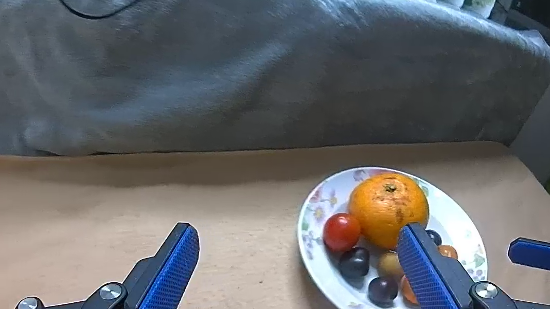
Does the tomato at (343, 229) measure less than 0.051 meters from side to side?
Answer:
yes
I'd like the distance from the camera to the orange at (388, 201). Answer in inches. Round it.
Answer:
roughly 10 inches
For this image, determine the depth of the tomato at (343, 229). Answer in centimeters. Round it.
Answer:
roughly 24 centimeters
